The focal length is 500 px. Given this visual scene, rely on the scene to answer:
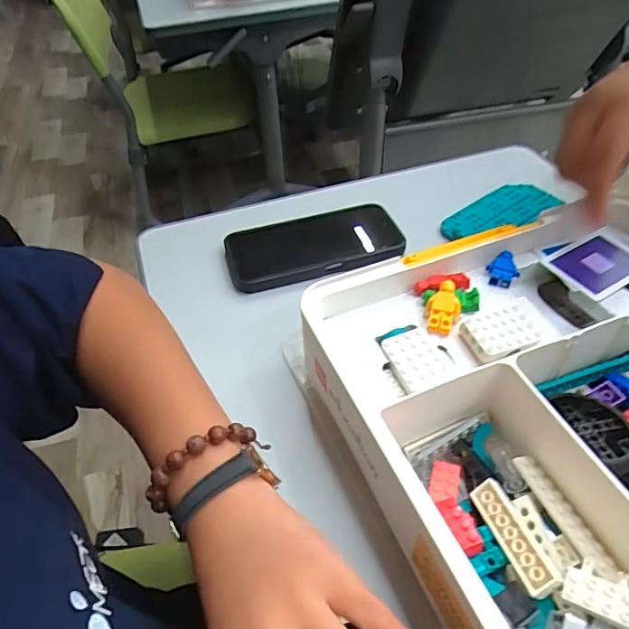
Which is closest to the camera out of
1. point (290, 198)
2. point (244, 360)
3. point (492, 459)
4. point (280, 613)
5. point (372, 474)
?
point (280, 613)

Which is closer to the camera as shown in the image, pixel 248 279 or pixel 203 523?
pixel 203 523

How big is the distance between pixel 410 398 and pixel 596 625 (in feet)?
0.458

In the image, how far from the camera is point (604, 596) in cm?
24.6

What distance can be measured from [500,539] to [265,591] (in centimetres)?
14.0

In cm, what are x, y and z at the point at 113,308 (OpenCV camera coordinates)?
(-13.2, -0.4, 33.0)

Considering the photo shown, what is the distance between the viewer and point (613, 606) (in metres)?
0.242

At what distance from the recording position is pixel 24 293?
28.1 centimetres

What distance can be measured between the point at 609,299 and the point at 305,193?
0.336 m

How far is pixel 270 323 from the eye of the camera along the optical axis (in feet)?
1.477

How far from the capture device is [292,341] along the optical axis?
0.424 meters

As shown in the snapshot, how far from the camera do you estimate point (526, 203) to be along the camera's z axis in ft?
1.808

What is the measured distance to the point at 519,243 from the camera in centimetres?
40.5

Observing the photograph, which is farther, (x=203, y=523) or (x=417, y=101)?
(x=417, y=101)

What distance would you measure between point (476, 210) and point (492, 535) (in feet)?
1.177

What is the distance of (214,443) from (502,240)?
0.888 feet

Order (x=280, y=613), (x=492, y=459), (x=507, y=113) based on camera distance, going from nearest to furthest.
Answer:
(x=280, y=613), (x=492, y=459), (x=507, y=113)

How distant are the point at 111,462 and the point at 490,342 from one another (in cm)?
97.5

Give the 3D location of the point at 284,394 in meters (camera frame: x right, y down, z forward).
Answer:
(-0.024, 0.064, 0.404)

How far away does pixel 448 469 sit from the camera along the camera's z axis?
12.66 inches

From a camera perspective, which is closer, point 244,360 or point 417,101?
point 244,360

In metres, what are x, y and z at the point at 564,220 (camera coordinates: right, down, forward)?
(0.204, -0.077, 0.411)

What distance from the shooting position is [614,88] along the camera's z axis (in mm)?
357
